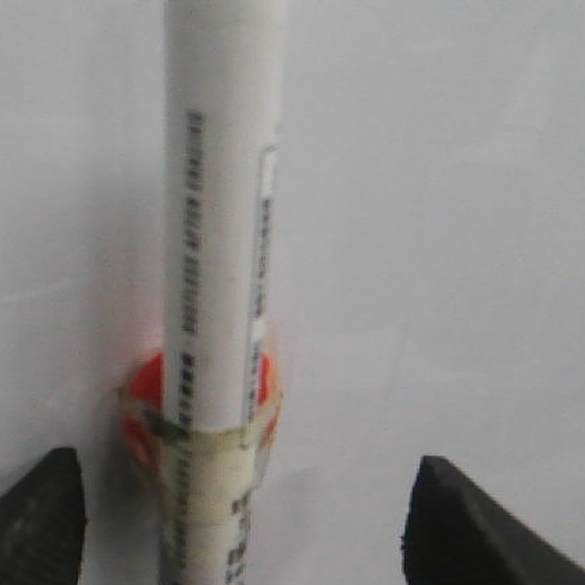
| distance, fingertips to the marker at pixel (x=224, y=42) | 7 cm. |
